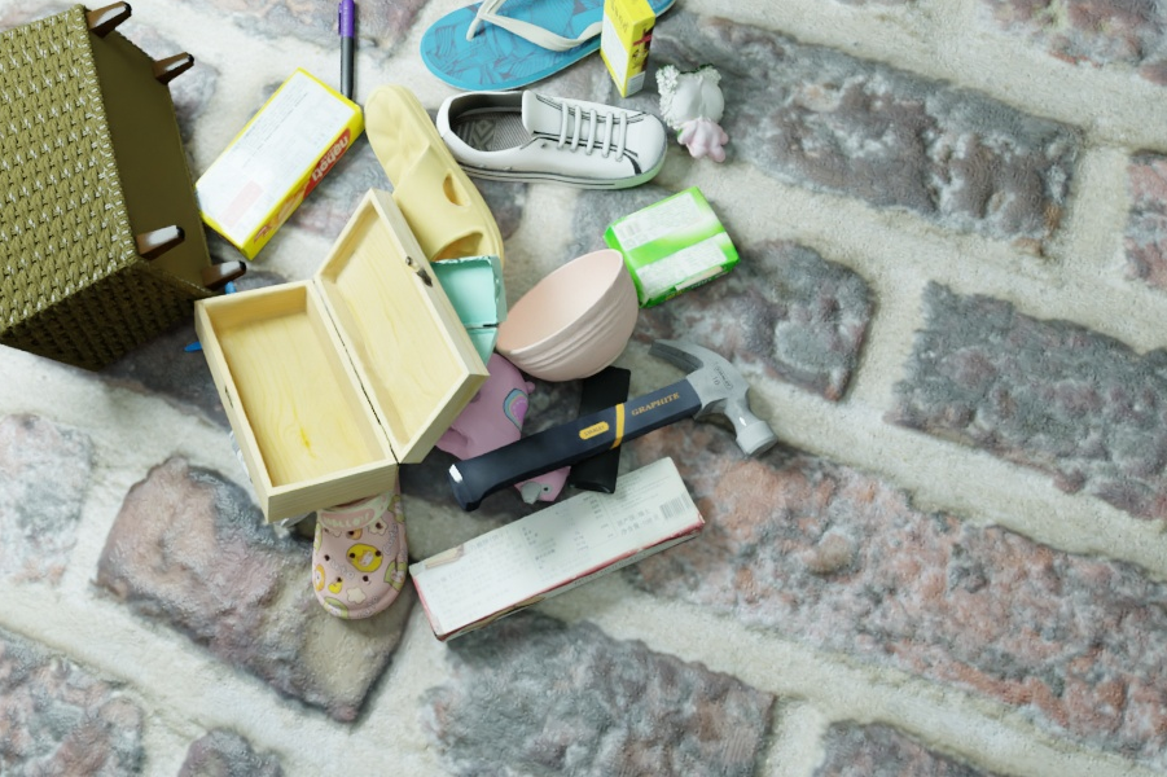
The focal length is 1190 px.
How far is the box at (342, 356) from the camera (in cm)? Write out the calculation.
Opposite edges: (260, 288), (374, 497)
Actual span parallel to the image plane: about 22.5 cm
Apparent span = sqrt((374 - 260)^2 + (497 - 288)^2) = 238 px
Distance from the camera = focal length * actual span / apparent span = 1190 * 22.5 / 238 = 112.5 cm
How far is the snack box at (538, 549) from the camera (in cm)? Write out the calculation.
Opposite edges: (422, 606), (691, 494)
Actual span parallel to the image plane: about 27.6 cm
Apparent span = sqrt((691 - 422)^2 + (606 - 494)^2) = 291 px
Distance from the camera = focal length * actual span / apparent span = 1190 * 27.6 / 291 = 112.9 cm
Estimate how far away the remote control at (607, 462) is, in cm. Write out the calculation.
Opposite edges: (608, 366), (590, 490)
Actual span parallel to the image plane: about 12.2 cm
Apparent span = sqrt((608 - 590)^2 + (490 - 366)^2) = 125 px
Distance from the camera = focal length * actual span / apparent span = 1190 * 12.2 / 125 = 116.1 cm
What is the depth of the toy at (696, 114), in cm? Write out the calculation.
Opposite edges: (706, 66), (718, 163)
Actual span parallel to the image plane: about 10.2 cm
Apparent span = sqrt((718 - 706)^2 + (163 - 66)^2) = 98 px
Distance from the camera = focal length * actual span / apparent span = 1190 * 10.2 / 98 = 123.9 cm
